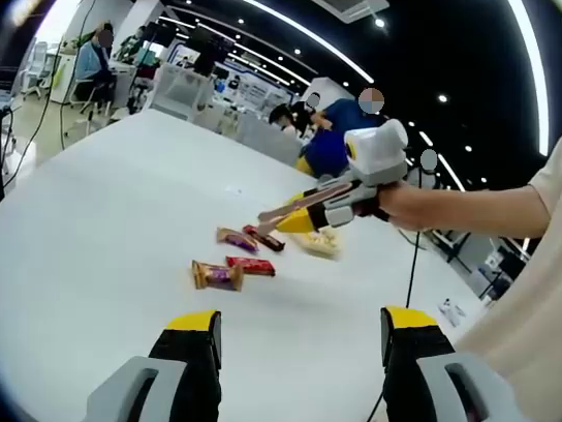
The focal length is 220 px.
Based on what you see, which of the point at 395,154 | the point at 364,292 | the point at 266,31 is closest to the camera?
the point at 395,154

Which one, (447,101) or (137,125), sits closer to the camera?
(137,125)

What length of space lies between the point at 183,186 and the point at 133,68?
3.90 metres

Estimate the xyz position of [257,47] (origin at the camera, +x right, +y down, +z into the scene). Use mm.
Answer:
(-725, -4467, 4765)

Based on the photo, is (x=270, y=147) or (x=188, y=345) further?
(x=270, y=147)

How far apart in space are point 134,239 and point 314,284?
338mm

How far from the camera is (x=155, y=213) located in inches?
13.80

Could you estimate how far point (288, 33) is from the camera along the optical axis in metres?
3.64

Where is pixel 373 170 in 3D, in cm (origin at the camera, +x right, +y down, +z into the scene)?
(10.8, -4.8, 23.9)

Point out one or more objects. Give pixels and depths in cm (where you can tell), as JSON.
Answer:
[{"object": "snacks", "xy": [244, 263], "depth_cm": 35.6}, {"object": "cable", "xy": [413, 266]}, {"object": "white table", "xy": [116, 222], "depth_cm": 27.7}]

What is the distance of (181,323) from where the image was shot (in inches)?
3.51

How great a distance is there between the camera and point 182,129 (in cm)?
83.9

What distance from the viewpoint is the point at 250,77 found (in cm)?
524.5

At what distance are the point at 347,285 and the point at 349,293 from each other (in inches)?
0.94

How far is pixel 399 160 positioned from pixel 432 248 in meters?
1.88

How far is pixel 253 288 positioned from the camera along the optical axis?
1.094ft

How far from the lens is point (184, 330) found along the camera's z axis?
83 mm

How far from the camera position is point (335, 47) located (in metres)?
3.01
